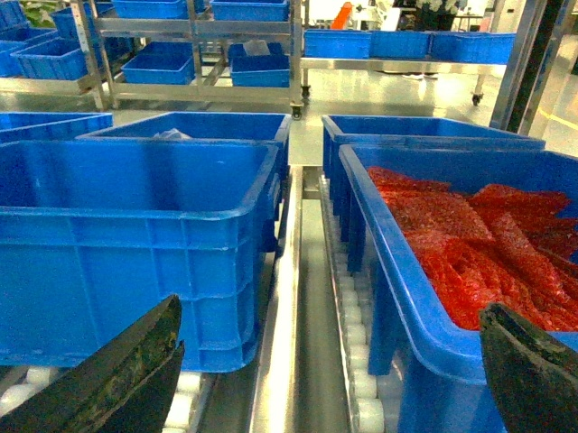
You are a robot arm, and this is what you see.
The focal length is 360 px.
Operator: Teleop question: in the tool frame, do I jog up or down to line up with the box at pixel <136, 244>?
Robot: down
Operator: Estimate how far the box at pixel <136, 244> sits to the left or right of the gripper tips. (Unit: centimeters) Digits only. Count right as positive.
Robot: -14.1
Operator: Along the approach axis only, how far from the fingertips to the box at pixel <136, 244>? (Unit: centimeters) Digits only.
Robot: 16.9
